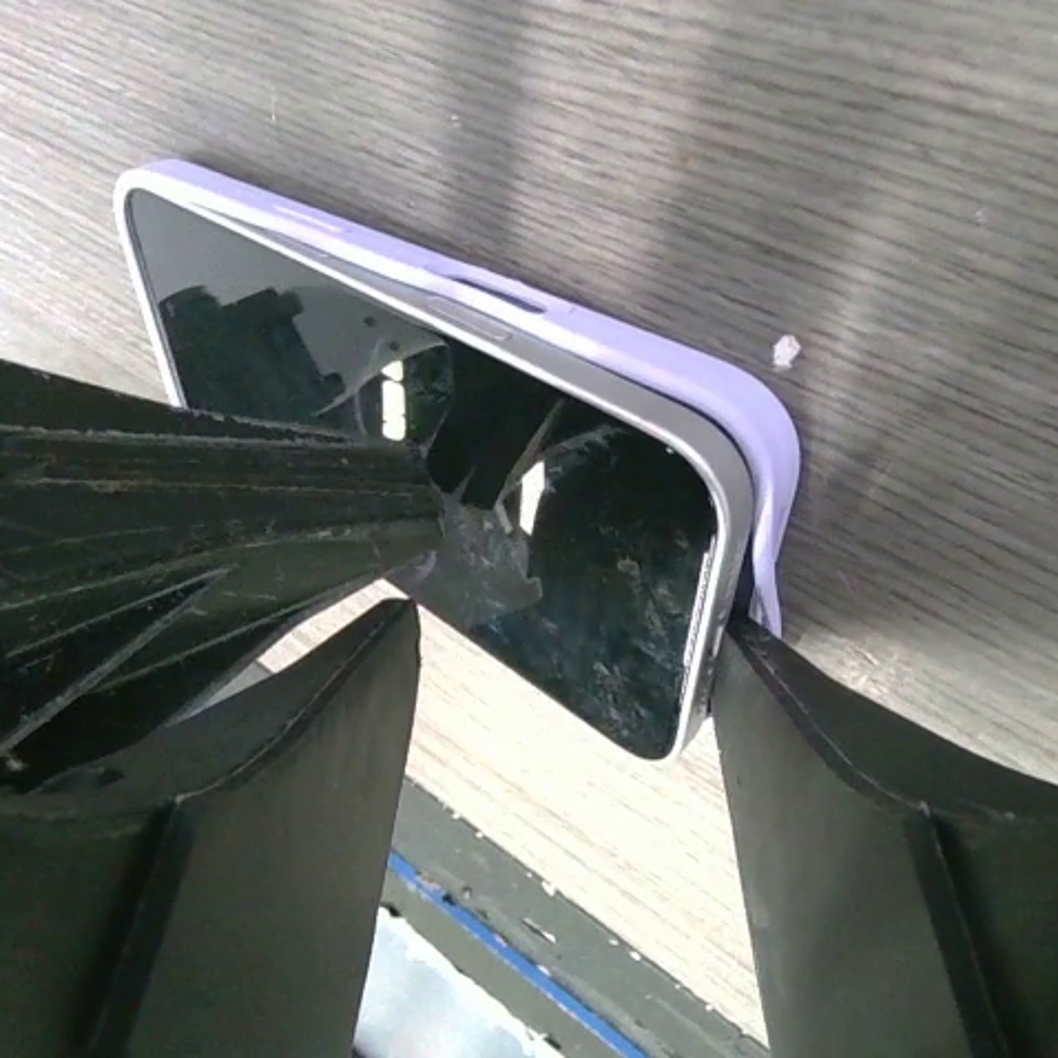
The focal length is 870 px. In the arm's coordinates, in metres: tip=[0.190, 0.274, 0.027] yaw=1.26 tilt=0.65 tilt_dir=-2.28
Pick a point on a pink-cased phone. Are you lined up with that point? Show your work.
Pink-cased phone: pixel (716, 388)
Where the gripper would land, going straight down: (566, 627)
Offset right in the picture ≈ 0.018 m
Offset up in the picture ≈ 0.048 m
Picture right, in the arm's axes = (cos(yaw), sin(yaw)) = (cos(1.26), sin(1.26)) = (0.306, 0.952)
Picture up, in the arm's axes = (-sin(yaw), cos(yaw)) = (-0.952, 0.306)
Move = offset right × picture right + offset up × picture up = 0.018 × (0.306, 0.952) + 0.048 × (-0.952, 0.306) = (-0.040, 0.032) m
Goal = tip + move = (0.190, 0.274) + (-0.040, 0.032) = (0.150, 0.306) m
Length of the move = √((-0.040)² + 0.032²) = 0.051 m
Lined up (within 0.02 m)? 0.051 ≥ 0.02, so no
